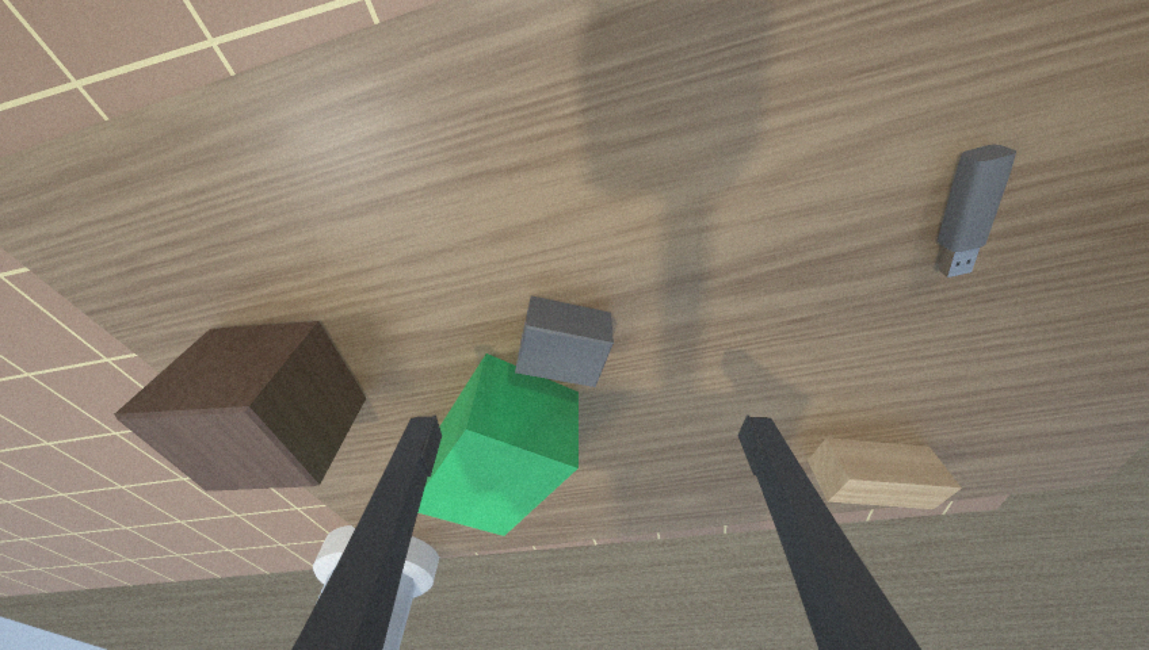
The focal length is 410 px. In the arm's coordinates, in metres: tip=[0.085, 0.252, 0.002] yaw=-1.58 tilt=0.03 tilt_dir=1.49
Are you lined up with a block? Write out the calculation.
Block: pixel (564, 341)
Where the gripper would land: (590, 355)
Error right in the image ~ -0.010 m
Error up in the image ~ 0.007 m
Image right, in the arm's axes = (cos(yaw), sin(yaw)) = (cos(-1.58), sin(-1.58)) = (-0.009, -1.000)
Image up, in the arm's axes = (-sin(yaw), cos(yaw)) = (1.000, -0.009)
Move = error right * image right + error up * image up = -0.010 * (-0.009, -1.000) + 0.007 * (1.000, -0.009) = (0.007, 0.010) m
Goal = tip + move = (0.085, 0.252) + (0.007, 0.010) = (0.092, 0.262) m
Length of the move = sqrt(0.007**2 + 0.010**2) = 0.012 m
Lined up (within 0.02 m)? 0.012 < 0.02, so yes
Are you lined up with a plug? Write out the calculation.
Plug: pixel (973, 206)
Where the gripper would land: (590, 355)
Error right in the image ~ 0.124 m
Error up in the image ~ 0.061 m
Image right, in the arm's axes = (cos(yaw), sin(yaw)) = (cos(-1.58), sin(-1.58)) = (-0.009, -1.000)
Image up, in the arm's axes = (-sin(yaw), cos(yaw)) = (1.000, -0.009)
Move = error right * image right + error up * image up = 0.124 * (-0.009, -1.000) + 0.061 * (1.000, -0.009) = (0.060, -0.125) m
Goal = tip + move = (0.085, 0.252) + (0.060, -0.125) = (0.145, 0.127) m
Length of the move = sqrt(0.060**2 + (-0.125)**2) = 0.139 m
Lined up (within 0.02 m)? 0.139 >= 0.02, so no
